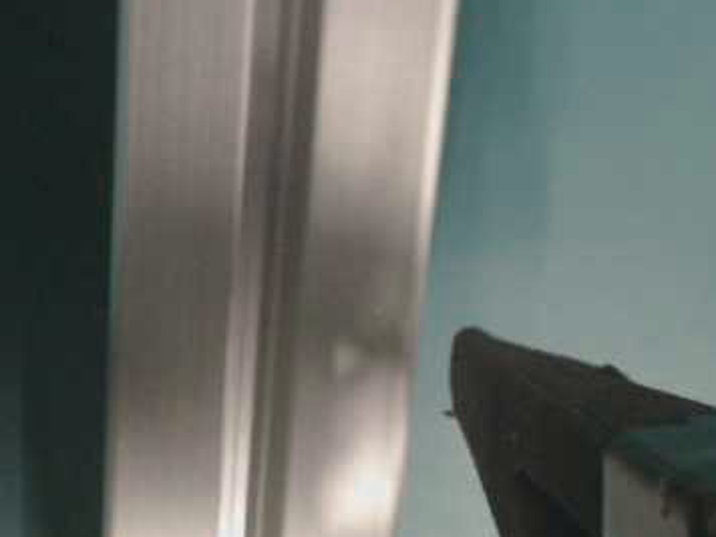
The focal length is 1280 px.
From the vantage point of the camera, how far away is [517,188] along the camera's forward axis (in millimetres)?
164

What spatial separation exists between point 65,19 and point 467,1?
4.8cm

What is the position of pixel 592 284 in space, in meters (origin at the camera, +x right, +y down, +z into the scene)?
(0.030, 0.002, 0.169)

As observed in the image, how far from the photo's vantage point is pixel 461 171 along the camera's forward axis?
16.3 centimetres

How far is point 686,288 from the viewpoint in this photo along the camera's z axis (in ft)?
0.559

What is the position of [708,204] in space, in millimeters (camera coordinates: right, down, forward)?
(44, -8, 167)

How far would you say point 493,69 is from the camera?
0.523 ft

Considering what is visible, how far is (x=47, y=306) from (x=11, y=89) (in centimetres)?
2.7

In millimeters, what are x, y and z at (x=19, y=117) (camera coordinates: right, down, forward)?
(-40, -18, 149)

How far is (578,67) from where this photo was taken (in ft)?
0.526

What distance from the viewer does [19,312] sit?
0.156m

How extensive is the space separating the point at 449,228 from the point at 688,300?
0.109 ft

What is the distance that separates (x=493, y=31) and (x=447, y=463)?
2.30 inches

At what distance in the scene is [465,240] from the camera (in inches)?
6.52

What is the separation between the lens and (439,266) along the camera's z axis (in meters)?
0.166

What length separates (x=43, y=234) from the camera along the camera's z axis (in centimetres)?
15.4
